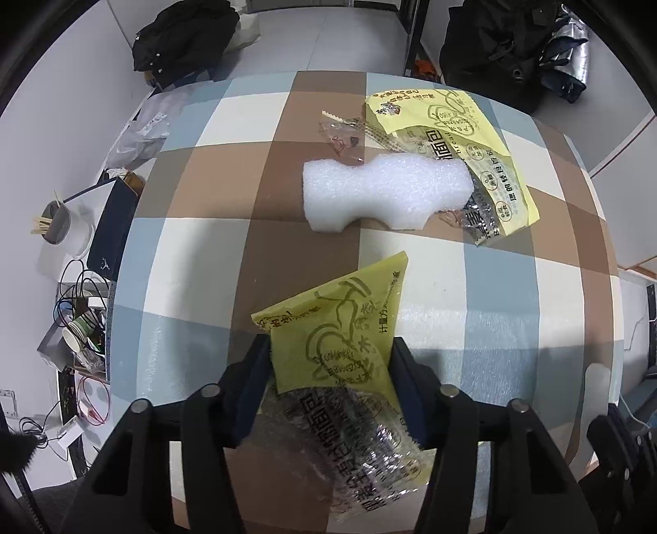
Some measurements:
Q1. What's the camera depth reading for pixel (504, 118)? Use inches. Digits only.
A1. 6.3

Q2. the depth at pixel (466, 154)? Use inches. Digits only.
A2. 5.0

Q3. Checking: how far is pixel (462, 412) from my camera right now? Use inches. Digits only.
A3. 2.5

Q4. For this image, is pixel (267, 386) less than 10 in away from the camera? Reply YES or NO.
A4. YES

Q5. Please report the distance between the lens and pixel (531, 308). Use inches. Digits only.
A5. 4.8

